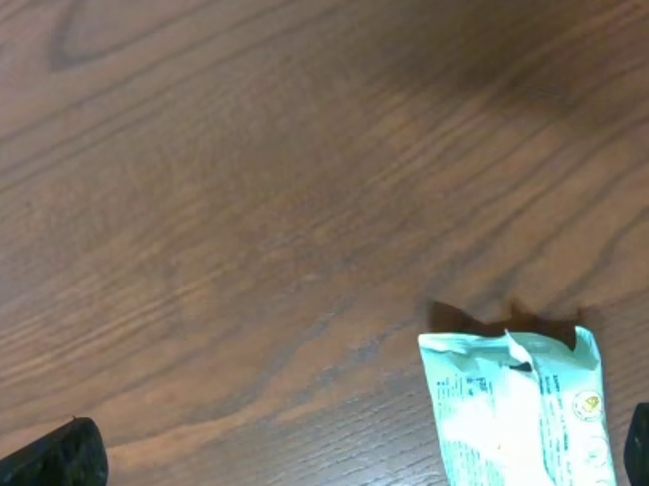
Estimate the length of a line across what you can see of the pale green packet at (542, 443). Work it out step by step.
Real size ≈ 6.8 cm
Opposite edges: (444, 457), (607, 434)
Apparent size = √((607 − 444)² + (457 − 434)²) = 165 px
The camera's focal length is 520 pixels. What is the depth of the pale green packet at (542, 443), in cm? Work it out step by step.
Depth = focal length × real size ÷ apparent size = 520 × 6.8 ÷ 165 = 21.4 cm
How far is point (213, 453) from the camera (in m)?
0.284
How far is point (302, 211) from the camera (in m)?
0.274
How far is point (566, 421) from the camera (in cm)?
21.2
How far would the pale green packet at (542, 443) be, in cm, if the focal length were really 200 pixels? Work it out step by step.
Depth = focal length × real size ÷ apparent size = 200 × 6.8 ÷ 165 = 8.2 cm
